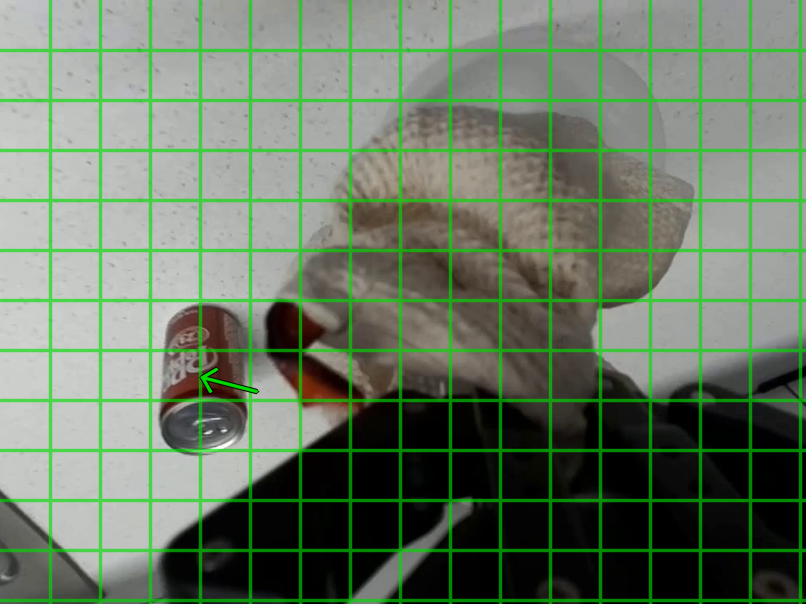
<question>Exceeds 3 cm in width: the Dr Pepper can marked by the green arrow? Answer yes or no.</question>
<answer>Yes.</answer>
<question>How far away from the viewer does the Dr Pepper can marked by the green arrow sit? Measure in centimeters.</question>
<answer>40.3</answer>
